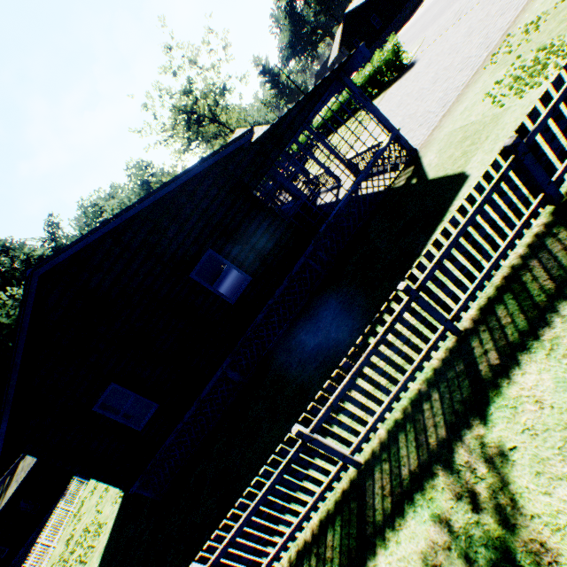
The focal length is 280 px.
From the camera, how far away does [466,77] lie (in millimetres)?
9742

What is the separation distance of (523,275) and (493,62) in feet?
28.0

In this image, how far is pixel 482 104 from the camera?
7793mm

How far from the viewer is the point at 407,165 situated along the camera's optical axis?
9.45m

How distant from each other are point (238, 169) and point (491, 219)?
6024 millimetres

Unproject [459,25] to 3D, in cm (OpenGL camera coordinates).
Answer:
(890, 1307, -1435)

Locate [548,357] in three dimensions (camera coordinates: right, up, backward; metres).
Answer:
(3.01, -0.84, -3.21)

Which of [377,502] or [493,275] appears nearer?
[377,502]

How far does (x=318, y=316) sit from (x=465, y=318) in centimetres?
429

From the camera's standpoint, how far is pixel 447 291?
4.16 meters

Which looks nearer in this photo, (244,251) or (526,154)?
(526,154)

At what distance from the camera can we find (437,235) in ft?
19.9

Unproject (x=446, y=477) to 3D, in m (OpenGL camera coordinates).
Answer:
(1.92, -2.28, -3.32)

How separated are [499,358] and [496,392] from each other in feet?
1.50

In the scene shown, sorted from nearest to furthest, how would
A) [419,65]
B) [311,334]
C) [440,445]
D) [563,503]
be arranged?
[563,503] → [440,445] → [311,334] → [419,65]

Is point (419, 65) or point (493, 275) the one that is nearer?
point (493, 275)

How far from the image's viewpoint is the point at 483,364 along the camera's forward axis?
12.3 ft

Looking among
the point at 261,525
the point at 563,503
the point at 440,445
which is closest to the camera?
the point at 563,503

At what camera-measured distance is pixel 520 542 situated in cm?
257

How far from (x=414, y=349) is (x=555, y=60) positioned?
742cm

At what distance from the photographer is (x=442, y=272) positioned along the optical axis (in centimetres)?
408

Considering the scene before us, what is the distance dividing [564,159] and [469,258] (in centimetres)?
206

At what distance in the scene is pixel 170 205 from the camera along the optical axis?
26.3ft
